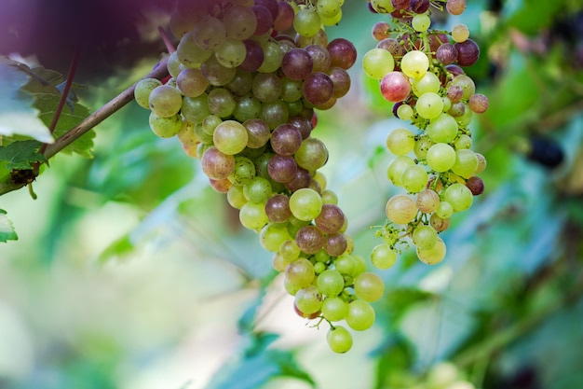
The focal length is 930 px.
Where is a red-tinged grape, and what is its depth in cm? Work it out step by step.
Location: (318, 88)
Edges: (311, 104), (324, 73)
Apparent size = sqrt((324 - 311)**2 + (104 - 73)**2) = 34 px
Physical size ~ 1.5 cm
Distance = focal length * physical size / apparent size = 930 * 1.5 / 34 = 41.0 cm
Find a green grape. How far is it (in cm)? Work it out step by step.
Location: (230, 137)
Edges: (212, 135), (248, 138)
Apparent size = sqrt((248 - 212)**2 + (138 - 135)**2) = 36 px
Physical size ~ 1.6 cm
Distance = focal length * physical size / apparent size = 930 * 1.6 / 36 = 41.3 cm
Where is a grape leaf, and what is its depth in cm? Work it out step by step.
Location: (50, 104)
Edges: (32, 68), (90, 157)
Apparent size = sqrt((90 - 32)**2 + (157 - 68)**2) = 106 px
Physical size ~ 5.3 cm
Distance = focal length * physical size / apparent size = 930 * 5.3 / 106 = 46.5 cm
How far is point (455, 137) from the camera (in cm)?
42.3
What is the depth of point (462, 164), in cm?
41.6
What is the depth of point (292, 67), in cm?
40.4
